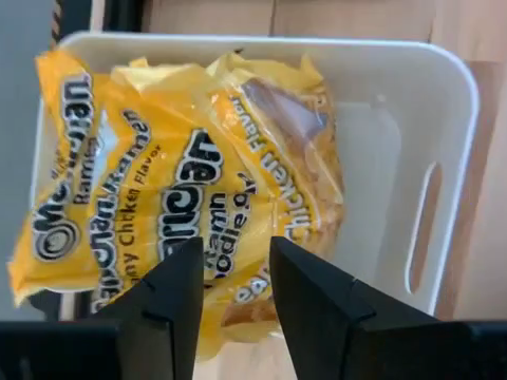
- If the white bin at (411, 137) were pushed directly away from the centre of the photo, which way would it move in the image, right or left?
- Right.
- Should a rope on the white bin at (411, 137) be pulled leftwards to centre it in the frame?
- Yes.
